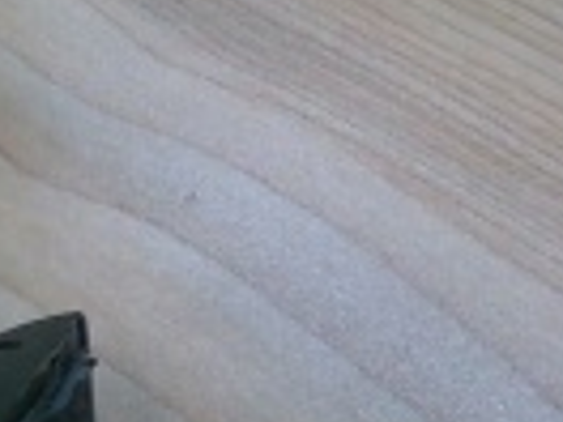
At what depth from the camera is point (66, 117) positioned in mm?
137

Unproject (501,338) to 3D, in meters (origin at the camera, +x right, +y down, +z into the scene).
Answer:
(0.027, 0.016, 0.114)

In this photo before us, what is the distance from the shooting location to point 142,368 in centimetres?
11.3

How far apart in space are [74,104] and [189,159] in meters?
0.020

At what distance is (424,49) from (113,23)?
0.048 m

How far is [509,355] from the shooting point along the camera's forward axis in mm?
112

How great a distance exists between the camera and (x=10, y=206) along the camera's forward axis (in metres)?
0.127

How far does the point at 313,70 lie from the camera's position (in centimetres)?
14.1

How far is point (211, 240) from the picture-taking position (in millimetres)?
123

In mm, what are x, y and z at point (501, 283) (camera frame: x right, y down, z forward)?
(28, 9, 118)

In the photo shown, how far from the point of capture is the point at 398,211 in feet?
0.412

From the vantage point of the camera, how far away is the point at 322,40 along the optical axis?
0.144m

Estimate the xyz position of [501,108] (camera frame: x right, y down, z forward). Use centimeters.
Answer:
(3.2, -1.5, 13.5)

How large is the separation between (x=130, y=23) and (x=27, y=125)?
0.024m

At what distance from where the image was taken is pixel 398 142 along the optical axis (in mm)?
132

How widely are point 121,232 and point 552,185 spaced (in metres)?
0.059
